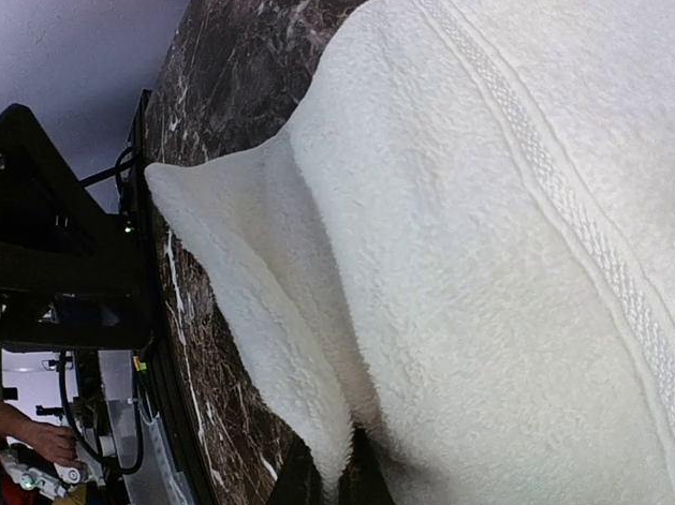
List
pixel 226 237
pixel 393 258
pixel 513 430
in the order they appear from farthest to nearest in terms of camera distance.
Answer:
1. pixel 226 237
2. pixel 393 258
3. pixel 513 430

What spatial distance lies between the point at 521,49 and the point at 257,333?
9.2cm

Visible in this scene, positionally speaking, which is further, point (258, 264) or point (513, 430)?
point (258, 264)

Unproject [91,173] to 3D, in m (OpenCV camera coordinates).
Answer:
(-0.390, -0.127, 0.485)

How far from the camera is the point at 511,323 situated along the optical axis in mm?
64

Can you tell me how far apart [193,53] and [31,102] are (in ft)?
0.970

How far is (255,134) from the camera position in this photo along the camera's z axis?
5.97 inches

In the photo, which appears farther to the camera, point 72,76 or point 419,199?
point 72,76

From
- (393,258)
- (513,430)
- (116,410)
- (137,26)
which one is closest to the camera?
(513,430)

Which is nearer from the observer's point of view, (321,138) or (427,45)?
(427,45)

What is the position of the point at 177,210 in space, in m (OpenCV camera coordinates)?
(-0.052, -0.014, 0.111)

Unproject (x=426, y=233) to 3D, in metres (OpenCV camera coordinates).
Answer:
(0.019, -0.004, 0.078)

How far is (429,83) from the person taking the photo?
0.251ft

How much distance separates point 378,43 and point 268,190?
5.9 cm

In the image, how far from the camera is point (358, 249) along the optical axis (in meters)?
0.093

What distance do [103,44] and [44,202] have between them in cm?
34.3

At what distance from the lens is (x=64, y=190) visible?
9.4 centimetres

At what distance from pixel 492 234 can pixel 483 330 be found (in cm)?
1.9

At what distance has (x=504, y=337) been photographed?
6.4 centimetres

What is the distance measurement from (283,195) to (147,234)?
0.714 ft

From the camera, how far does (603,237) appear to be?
52mm

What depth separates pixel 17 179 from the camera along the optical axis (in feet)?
0.300

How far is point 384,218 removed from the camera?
0.087 m
